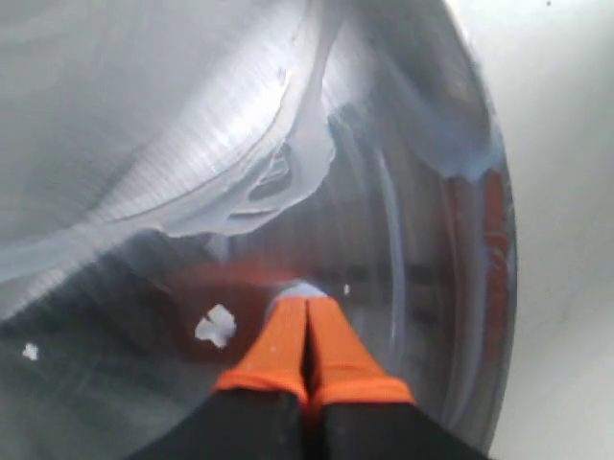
What is the range offset of pixel (522,31) behind the plate located at (116,106)? Roughly is fine. 4 cm
What is the range offset of pixel (424,281) behind pixel (122,425)? Roughly is fine. 2 cm
Length of the straight line joining the plate located at (116,106) and pixel (298,300)? Roughly is fine. 6 cm
